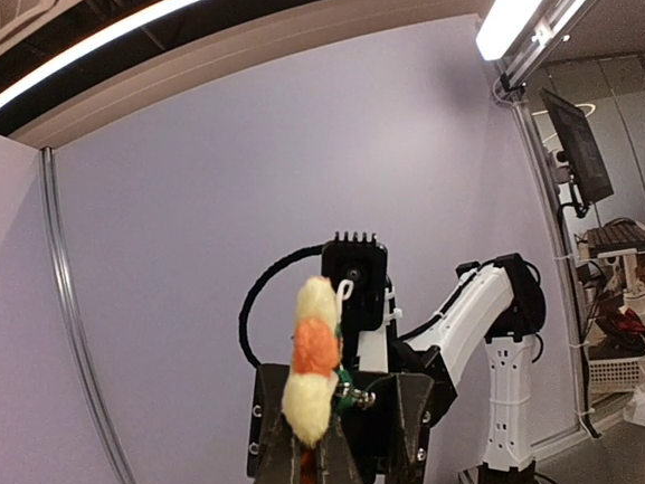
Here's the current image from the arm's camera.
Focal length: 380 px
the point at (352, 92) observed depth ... 709 mm.
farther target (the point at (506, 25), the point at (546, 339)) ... The point at (546, 339).
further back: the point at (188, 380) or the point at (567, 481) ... The point at (188, 380).
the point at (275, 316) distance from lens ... 705 mm.
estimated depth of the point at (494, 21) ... 475 mm.
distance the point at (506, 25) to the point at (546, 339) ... 573 mm.
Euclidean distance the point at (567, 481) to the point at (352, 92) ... 843 mm.
